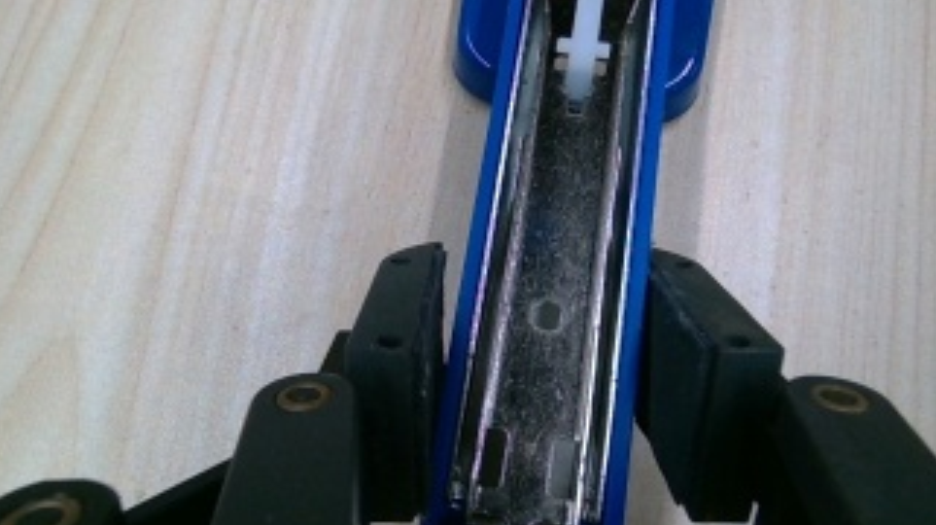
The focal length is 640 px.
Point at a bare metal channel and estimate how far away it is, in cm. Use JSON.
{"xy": [546, 345], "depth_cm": 8.3}
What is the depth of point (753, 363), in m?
0.069
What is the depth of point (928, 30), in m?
0.133
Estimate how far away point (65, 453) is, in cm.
11.7
